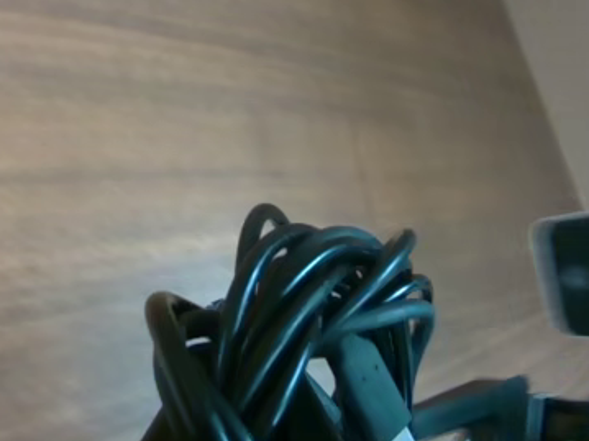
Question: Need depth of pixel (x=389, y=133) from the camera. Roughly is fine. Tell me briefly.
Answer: About 496 mm from the camera.

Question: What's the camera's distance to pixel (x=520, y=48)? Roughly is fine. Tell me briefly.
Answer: About 803 mm from the camera.

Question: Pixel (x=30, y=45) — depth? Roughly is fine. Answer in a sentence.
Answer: I'd estimate 279 mm.

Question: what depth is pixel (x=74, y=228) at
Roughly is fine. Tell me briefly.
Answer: About 268 mm from the camera.

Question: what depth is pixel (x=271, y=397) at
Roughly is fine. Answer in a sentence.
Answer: Its depth is about 80 mm.

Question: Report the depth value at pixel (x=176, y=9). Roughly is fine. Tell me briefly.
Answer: 360 mm from the camera.

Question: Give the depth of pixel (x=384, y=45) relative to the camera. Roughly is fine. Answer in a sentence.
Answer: I'd estimate 538 mm.

